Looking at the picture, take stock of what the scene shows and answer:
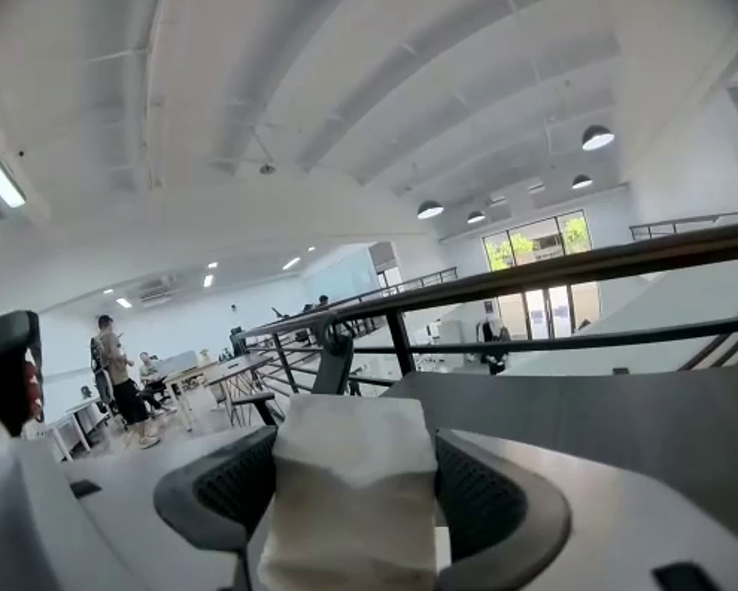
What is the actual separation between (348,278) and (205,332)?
15.835 ft

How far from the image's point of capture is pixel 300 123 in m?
3.075

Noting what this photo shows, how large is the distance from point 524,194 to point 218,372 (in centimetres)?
757.7

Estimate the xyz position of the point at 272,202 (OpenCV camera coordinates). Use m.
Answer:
(-1.733, -1.727, 3.835)

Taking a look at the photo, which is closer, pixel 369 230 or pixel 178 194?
pixel 178 194

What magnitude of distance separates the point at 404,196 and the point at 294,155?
3.427 metres

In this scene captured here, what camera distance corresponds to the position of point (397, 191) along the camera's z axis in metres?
6.035

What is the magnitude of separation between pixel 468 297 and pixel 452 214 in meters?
7.161

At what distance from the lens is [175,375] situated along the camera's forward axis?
97.21 inches

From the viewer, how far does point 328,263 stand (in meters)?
6.419

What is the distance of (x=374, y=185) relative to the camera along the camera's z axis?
557.8 centimetres

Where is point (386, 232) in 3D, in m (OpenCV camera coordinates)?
(0.449, -1.589, 5.635)

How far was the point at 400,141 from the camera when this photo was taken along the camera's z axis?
13.933 feet

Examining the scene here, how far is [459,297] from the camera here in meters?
0.695

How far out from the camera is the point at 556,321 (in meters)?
6.750

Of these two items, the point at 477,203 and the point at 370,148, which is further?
the point at 477,203

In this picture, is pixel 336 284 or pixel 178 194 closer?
pixel 178 194
